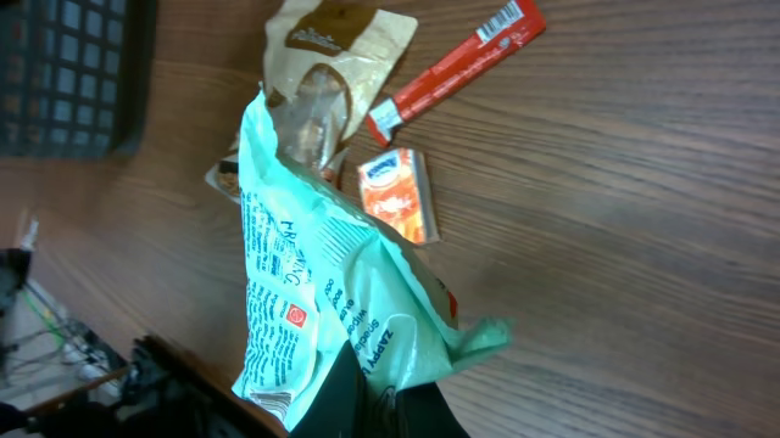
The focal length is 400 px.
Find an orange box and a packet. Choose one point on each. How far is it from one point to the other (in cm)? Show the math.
Orange box: pixel (394, 177), depth ~ 31.4 cm
Packet: pixel (513, 28), depth ~ 28.5 cm
Difference across the image ~ 13.6 cm
Depth difference = 31.4 - 28.5 = 2.9 cm
Total distance = sqrt(difference across the image**2 + depth difference**2) = sqrt(13.6**2 + 2.9**2) = 13.9 cm
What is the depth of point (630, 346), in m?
0.253
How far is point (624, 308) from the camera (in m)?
0.255
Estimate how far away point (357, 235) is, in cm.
9.0
